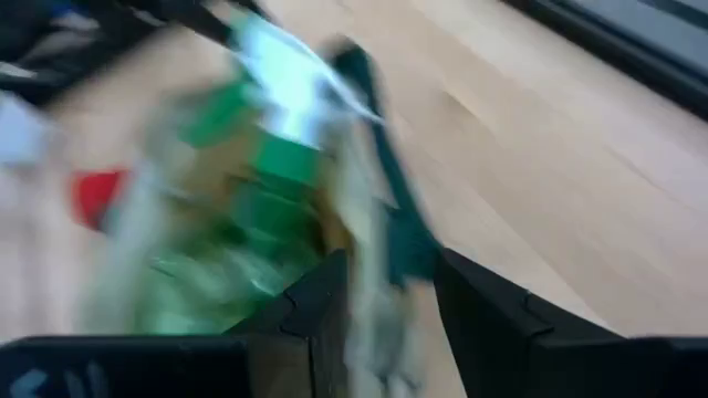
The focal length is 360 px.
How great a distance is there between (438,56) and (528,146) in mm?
131

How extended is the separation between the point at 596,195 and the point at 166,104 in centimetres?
44.8

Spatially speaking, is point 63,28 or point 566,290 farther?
point 63,28

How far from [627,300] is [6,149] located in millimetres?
610

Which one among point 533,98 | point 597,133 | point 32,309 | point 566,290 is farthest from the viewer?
point 32,309

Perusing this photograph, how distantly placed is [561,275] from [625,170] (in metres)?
0.094

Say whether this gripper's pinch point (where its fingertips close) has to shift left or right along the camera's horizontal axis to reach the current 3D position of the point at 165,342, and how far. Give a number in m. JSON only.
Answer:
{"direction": "left", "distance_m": 0.029}

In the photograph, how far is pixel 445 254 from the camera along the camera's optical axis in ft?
0.327

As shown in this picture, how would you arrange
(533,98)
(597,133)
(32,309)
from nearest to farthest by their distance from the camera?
(597,133) → (533,98) → (32,309)

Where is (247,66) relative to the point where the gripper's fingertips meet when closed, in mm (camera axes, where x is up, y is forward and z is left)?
(84, 66, 64)

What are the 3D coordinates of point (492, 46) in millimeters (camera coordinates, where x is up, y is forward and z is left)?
(146, 340, -129)

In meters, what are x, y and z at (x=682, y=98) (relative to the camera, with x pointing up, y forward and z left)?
(0.076, 0.265, -0.242)

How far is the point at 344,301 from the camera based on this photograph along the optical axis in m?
0.091

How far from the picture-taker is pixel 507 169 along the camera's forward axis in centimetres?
28.1

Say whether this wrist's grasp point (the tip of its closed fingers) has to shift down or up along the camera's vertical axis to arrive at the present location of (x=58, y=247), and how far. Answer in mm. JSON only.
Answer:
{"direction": "down", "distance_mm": 29}

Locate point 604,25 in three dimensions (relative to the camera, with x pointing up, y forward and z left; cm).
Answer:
(14.6, 29.7, -20.7)

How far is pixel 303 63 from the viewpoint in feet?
0.566

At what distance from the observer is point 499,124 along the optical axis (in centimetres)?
30.0

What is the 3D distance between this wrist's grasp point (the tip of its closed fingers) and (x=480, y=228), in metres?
0.176

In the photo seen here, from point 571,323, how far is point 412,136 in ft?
0.878

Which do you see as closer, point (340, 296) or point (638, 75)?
point (340, 296)

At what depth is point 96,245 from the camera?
1.162 ft

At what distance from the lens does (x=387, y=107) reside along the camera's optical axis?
33.9cm

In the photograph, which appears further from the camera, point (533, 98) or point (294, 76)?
point (533, 98)

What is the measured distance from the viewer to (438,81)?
33.8cm

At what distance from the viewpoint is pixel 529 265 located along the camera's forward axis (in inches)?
9.64

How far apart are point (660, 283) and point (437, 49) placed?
267 mm
